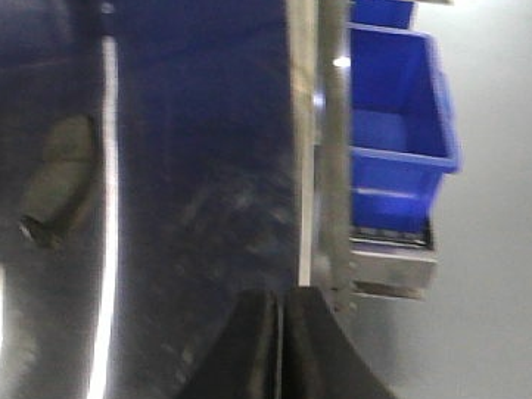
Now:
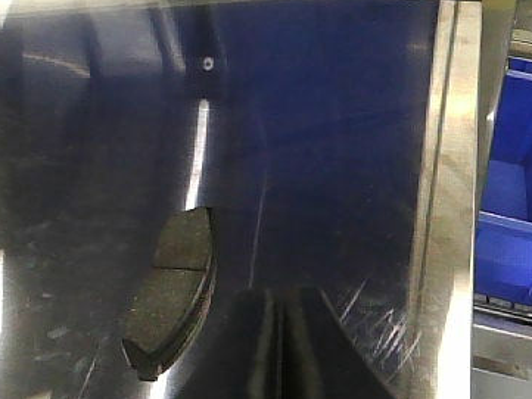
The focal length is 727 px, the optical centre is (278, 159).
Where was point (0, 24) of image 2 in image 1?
out of view
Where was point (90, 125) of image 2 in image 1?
out of view
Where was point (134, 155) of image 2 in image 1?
[20, 85]
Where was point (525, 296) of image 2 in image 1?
[409, 224]
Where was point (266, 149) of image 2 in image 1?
[137, 70]
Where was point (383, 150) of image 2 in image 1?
[237, 61]
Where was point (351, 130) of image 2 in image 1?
[210, 48]
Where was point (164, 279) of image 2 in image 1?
[53, 169]
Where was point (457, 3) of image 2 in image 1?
out of view
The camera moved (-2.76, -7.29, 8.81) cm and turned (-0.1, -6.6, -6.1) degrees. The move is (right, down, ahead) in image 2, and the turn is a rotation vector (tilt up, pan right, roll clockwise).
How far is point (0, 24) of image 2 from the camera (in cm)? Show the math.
In image 1: out of view, so can't triangulate
Depth by eye: about 63.0 cm
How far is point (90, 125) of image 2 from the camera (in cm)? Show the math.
In image 1: out of view, so can't triangulate
Depth by eye: about 52.3 cm
